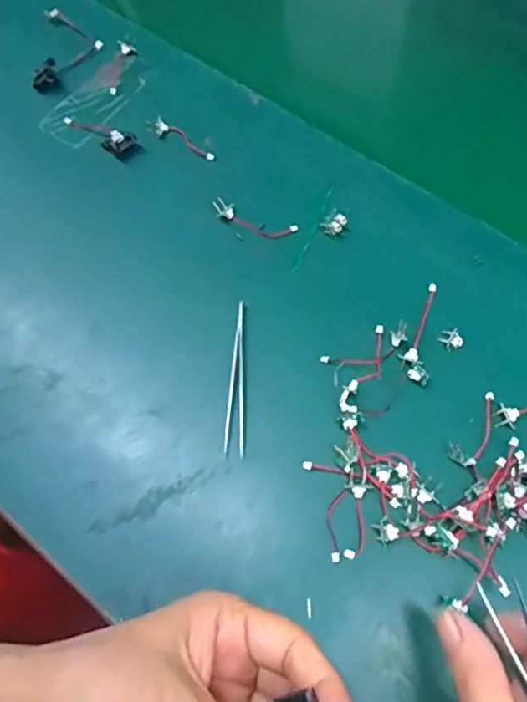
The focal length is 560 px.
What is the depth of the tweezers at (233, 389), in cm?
34.8
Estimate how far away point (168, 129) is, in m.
0.420
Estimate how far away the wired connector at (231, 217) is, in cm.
39.2
